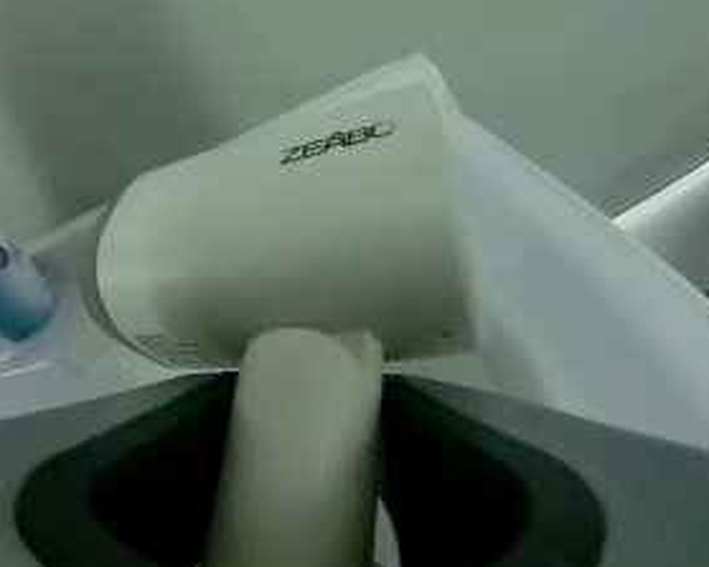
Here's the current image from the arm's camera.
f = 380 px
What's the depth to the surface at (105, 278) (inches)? 3.8
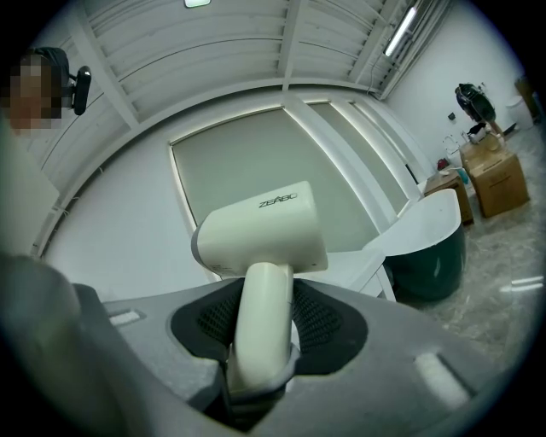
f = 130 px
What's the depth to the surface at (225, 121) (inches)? 49.6
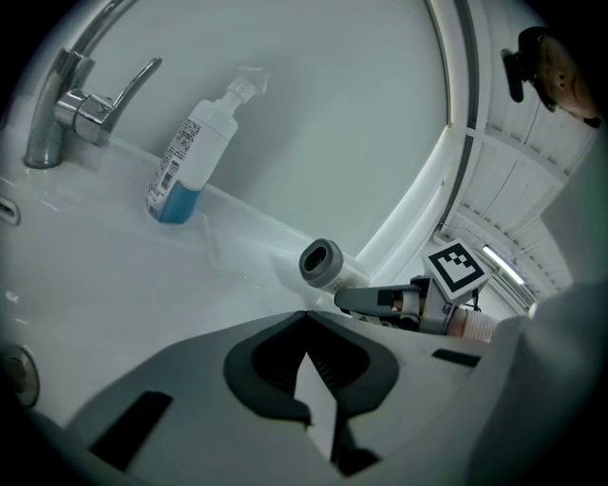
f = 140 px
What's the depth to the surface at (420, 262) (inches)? 106.7
